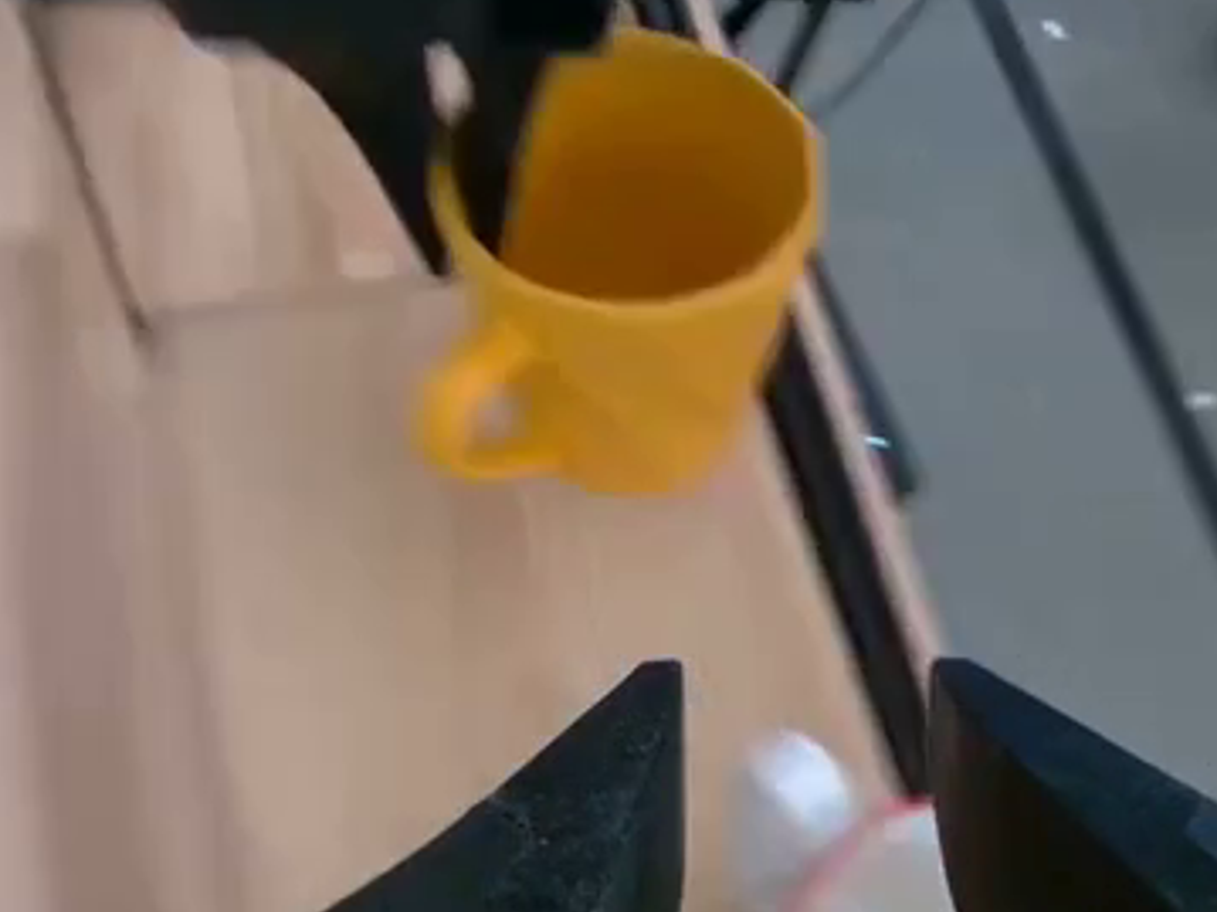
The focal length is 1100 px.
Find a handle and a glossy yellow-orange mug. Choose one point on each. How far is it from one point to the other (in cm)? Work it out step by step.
Handle: pixel (493, 357), depth ≈ 24.6 cm
Glossy yellow-orange mug: pixel (591, 384), depth ≈ 25.5 cm
Offset in the image plane ≈ 2.2 cm
Depth offset = 25.5 − 24.6 = 0.9 cm
Straight-line distance = √(offset in the image plane² + depth offset²) = √(2.2² + 0.9²) = 2.4 cm
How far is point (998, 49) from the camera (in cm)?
186.2
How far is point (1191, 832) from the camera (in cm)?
6.9
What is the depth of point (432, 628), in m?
0.342
